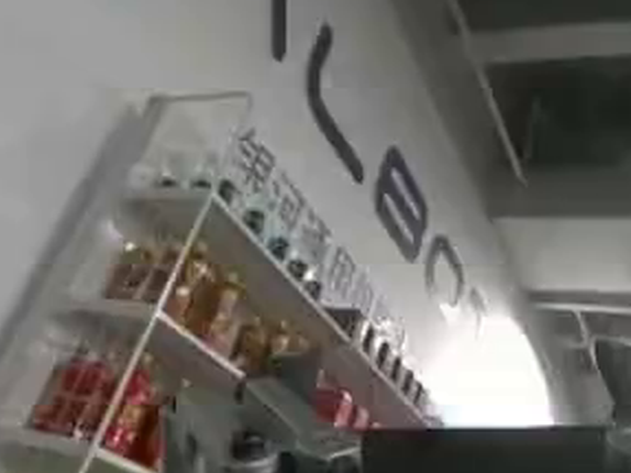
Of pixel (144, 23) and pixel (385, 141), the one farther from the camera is pixel (385, 141).
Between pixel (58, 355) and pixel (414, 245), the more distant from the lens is pixel (414, 245).
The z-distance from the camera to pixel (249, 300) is 2.32 m.
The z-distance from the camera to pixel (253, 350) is 2.30 m.
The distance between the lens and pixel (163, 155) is 2.14 m.
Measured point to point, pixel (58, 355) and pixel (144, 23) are 0.96 m apart.
